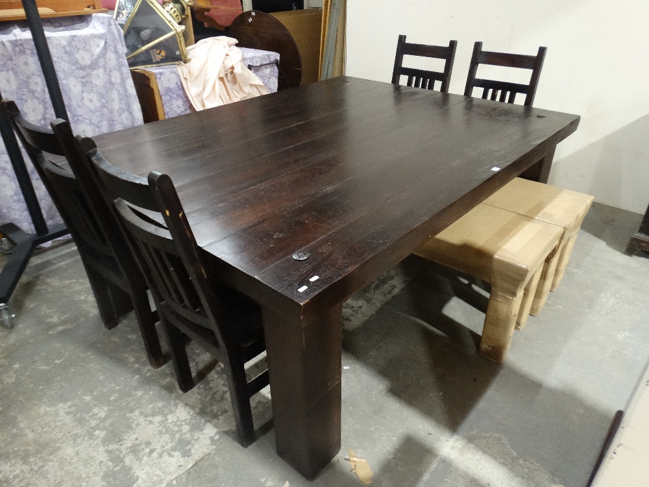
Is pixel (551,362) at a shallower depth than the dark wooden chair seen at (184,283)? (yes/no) no
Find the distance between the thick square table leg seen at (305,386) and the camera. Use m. 1.86
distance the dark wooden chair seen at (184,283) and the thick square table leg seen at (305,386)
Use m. 0.50
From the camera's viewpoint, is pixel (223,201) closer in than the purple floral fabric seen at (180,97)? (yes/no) yes
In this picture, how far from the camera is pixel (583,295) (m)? 2.92
